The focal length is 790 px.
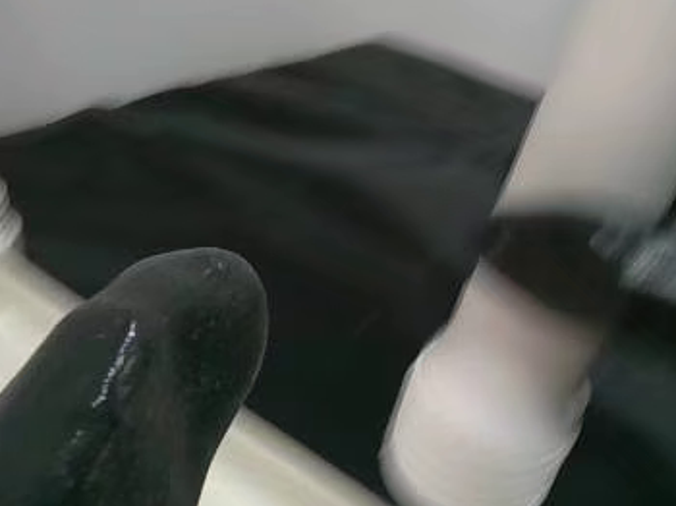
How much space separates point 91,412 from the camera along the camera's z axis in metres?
0.064

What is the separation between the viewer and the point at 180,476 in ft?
0.261

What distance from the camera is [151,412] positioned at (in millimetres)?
72

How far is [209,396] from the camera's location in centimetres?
8.7

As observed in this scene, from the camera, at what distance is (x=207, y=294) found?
0.294 feet

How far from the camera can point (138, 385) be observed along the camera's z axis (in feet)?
0.227

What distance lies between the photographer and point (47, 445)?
6.2cm

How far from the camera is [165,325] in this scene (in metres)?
0.077

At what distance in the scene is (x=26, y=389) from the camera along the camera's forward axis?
0.225 feet
